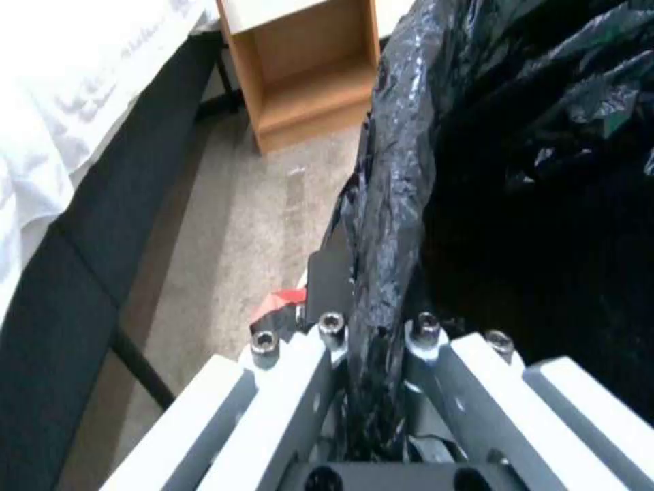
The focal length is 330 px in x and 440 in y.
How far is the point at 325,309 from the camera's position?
0.345ft

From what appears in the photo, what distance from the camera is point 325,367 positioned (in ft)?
0.287

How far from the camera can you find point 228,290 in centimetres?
72.5

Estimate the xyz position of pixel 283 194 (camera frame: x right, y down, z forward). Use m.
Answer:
(-0.111, -0.100, 0.891)

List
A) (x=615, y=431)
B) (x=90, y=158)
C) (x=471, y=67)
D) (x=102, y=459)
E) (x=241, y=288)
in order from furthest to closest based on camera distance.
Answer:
(x=241, y=288) > (x=102, y=459) > (x=90, y=158) > (x=471, y=67) > (x=615, y=431)

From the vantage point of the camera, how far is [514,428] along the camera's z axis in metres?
0.065

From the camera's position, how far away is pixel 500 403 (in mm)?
69

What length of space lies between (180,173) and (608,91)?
3.752 ft

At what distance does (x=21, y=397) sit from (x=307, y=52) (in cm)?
111.2

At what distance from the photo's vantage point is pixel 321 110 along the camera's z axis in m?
0.994

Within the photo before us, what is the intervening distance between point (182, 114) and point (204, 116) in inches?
24.92

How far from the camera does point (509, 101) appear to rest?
0.161 metres

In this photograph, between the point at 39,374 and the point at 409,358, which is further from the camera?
the point at 39,374

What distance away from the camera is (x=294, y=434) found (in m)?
0.071

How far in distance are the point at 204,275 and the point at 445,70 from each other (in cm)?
73.9

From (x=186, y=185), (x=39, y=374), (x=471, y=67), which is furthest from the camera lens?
(x=186, y=185)

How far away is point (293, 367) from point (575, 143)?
0.564ft

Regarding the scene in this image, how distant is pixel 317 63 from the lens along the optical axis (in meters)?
1.218

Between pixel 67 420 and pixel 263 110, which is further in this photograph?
pixel 263 110

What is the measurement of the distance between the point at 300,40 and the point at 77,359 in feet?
3.423

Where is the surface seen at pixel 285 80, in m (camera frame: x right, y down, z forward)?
(-0.145, -0.445, 1.198)

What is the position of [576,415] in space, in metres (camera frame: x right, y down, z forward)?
(0.052, 0.027, 0.068)

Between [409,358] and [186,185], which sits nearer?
[409,358]
